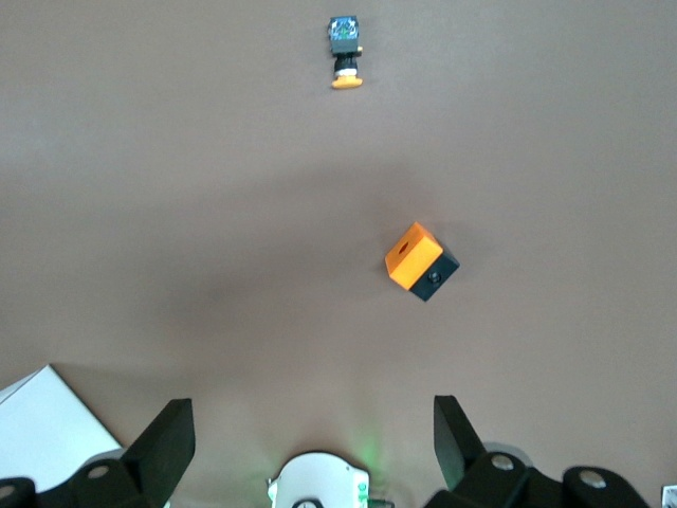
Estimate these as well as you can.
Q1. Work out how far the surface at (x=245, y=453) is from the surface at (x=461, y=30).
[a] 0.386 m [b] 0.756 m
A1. [b]

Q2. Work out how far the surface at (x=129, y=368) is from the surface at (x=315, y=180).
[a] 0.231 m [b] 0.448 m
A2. [b]

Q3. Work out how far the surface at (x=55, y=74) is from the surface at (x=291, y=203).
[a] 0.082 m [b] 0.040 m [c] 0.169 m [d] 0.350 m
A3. [d]

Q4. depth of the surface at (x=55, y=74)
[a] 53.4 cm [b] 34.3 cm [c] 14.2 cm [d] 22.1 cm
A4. [a]

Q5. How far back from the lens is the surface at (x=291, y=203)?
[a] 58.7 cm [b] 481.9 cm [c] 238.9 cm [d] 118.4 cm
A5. [a]

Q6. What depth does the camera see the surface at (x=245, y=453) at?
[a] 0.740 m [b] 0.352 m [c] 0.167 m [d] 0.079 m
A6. [a]

